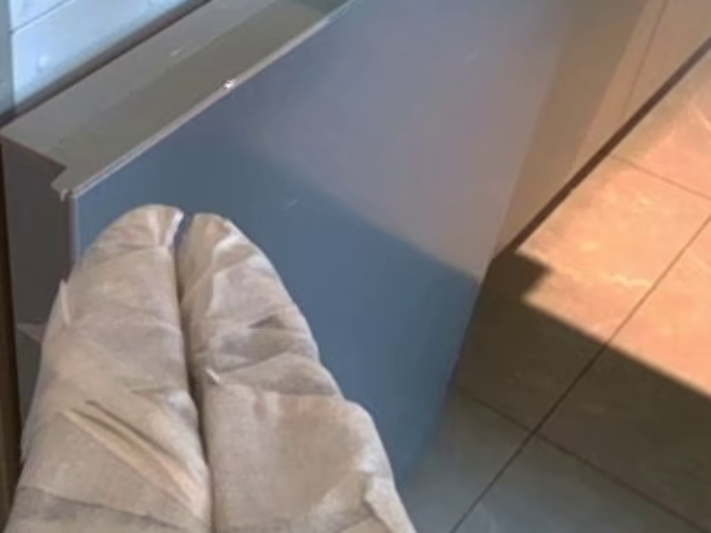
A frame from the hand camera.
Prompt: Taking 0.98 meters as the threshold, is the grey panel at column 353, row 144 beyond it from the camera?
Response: No.

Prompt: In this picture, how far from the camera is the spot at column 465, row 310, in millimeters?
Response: Depth: 1236 millimeters.

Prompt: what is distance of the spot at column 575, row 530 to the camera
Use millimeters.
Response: Depth: 1420 millimeters.

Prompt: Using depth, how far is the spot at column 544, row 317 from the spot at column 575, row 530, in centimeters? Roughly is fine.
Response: Somewhere around 36 centimeters.

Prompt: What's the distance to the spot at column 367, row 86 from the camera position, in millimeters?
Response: Roughly 716 millimeters from the viewpoint.

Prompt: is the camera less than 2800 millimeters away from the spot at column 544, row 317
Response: Yes.

